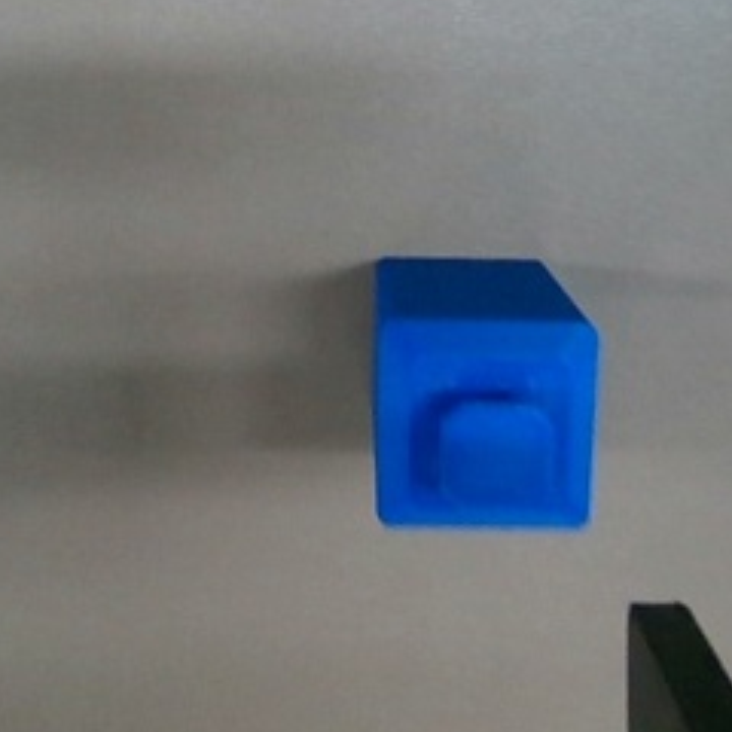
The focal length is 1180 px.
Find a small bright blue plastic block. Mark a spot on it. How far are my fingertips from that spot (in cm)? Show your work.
Where the fingertips would meet: pixel (293, 601), depth ≈ 15.5 cm
Small bright blue plastic block: pixel (486, 355), depth ≈ 24.4 cm
Forward = object depth - fingertip depth = 24.4 - 15.5 = 8.9 cm
Right of the fingertips ≈ 3.4 cm
Down from the fingertips ≈ -2.0 cm
Distance = sqrt(forward^2 + right^2 + down^2) = sqrt(8.9^2 + 3.4^2 + (-2.0)^2) = 9.7 cm
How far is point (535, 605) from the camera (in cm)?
32.7
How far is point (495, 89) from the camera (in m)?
0.306
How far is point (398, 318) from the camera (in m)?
0.247
